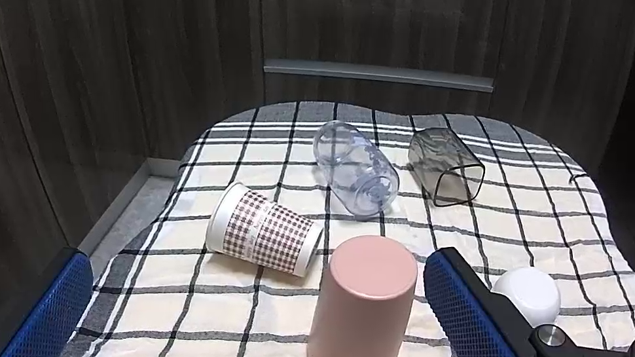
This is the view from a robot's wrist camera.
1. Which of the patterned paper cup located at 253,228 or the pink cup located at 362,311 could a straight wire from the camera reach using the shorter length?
the pink cup
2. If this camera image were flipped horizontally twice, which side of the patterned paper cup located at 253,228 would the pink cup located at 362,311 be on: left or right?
right
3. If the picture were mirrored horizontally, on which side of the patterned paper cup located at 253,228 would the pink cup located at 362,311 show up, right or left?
left
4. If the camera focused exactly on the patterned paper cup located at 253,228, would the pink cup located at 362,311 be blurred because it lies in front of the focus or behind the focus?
in front of the focus
